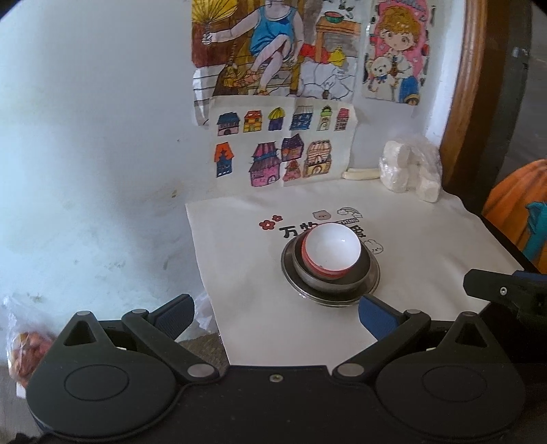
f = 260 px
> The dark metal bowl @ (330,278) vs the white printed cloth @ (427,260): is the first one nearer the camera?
yep
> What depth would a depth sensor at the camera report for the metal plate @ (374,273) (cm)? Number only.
38.8
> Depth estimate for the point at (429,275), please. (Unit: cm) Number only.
43.2
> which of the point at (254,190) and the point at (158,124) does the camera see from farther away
point at (254,190)
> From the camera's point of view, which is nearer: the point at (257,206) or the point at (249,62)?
point at (249,62)
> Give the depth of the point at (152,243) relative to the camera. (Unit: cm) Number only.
59.0
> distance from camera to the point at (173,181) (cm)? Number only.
51.7
